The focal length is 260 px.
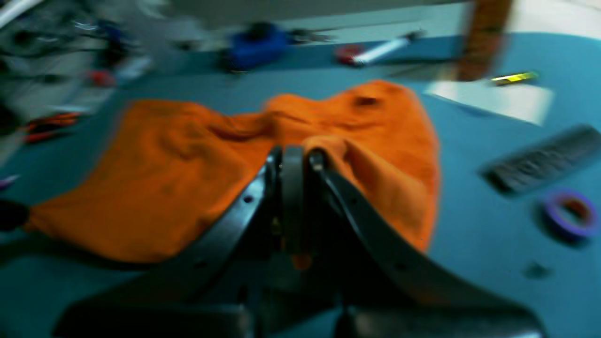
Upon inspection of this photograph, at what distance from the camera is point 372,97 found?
390mm

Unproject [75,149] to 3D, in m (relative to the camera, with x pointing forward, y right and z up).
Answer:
(0.488, -0.431, 0.039)

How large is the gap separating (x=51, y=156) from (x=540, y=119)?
81.3cm

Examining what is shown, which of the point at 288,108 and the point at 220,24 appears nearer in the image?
the point at 288,108

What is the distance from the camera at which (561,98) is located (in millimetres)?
344

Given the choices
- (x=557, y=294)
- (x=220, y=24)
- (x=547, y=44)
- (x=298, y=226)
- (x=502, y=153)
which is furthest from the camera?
(x=220, y=24)

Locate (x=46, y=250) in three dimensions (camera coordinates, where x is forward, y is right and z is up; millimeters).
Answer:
(352, -354, -113)

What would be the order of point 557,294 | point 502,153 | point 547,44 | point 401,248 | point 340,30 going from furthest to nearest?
point 340,30 → point 547,44 → point 502,153 → point 557,294 → point 401,248

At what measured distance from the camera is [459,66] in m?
0.404

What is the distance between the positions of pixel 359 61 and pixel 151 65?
18.87 inches

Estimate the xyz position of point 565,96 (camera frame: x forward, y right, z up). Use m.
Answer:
(0.344, 0.359, 0.100)

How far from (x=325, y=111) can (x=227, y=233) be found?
351mm

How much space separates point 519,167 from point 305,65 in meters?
0.361

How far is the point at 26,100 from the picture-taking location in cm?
63.3

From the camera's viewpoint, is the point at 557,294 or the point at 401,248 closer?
the point at 401,248

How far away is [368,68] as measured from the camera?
1.455 ft

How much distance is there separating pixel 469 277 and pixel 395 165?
0.142 m

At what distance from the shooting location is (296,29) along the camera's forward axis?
55.6 centimetres

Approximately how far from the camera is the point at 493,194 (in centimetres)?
29.3

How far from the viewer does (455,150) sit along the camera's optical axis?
33.1cm

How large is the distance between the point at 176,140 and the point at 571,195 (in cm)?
51.1

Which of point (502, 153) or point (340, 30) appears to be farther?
point (340, 30)

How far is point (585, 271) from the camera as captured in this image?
23.7cm
